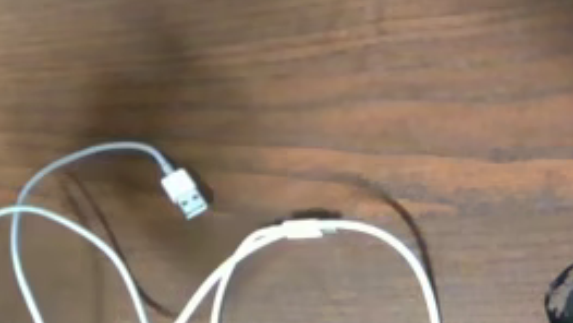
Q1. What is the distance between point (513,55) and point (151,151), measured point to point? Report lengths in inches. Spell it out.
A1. Seven inches.

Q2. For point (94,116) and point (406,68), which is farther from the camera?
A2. Point (94,116).

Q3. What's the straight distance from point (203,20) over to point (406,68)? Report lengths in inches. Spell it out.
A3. Four inches.

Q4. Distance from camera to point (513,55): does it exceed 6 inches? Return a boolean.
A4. True

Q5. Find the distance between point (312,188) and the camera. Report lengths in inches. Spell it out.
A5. Thirteen inches.

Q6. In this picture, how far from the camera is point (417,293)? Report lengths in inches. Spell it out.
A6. Twelve inches.

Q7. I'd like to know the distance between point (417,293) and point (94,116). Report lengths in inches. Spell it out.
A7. Eight inches.

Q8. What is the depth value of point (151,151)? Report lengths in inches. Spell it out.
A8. Fifteen inches.

